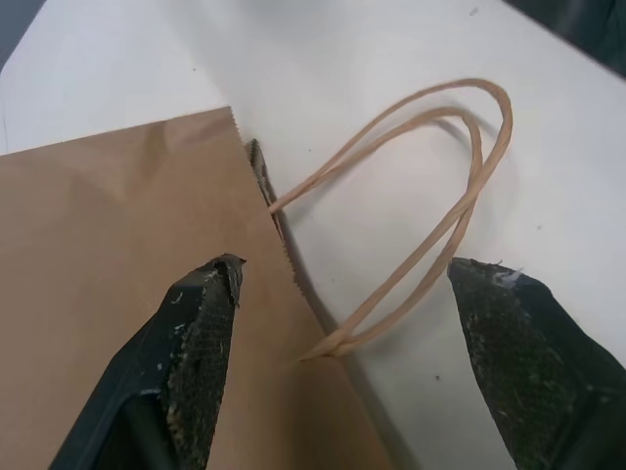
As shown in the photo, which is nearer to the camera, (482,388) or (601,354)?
(601,354)

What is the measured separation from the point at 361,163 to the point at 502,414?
11.9cm

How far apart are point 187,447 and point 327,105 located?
16.5 centimetres

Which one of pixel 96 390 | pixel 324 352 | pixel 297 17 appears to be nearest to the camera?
pixel 96 390

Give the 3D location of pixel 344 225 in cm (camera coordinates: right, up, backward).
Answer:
(1.4, 0.5, -16.9)

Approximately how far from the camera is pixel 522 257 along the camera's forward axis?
0.132 metres

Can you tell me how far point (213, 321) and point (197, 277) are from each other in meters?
0.011

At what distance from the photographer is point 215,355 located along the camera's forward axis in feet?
0.262

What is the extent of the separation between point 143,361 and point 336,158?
0.136m

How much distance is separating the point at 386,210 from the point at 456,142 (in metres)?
0.038

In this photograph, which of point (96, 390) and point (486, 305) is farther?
point (486, 305)

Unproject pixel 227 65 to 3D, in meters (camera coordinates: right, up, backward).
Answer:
(-0.055, 0.110, -0.245)

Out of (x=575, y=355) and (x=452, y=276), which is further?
(x=452, y=276)

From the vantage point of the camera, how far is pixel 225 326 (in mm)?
89

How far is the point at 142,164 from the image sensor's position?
17.2cm

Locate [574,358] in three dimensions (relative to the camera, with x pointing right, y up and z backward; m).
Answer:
(0.041, -0.019, -0.060)

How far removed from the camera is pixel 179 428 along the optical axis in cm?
6.2

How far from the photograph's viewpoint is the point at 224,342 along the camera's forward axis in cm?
8.7

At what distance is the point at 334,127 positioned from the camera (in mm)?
186

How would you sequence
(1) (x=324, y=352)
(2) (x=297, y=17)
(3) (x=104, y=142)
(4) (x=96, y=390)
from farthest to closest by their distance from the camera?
(2) (x=297, y=17), (3) (x=104, y=142), (1) (x=324, y=352), (4) (x=96, y=390)

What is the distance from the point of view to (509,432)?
7.5 centimetres

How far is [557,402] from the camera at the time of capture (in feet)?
0.202

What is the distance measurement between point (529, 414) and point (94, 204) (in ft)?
0.558
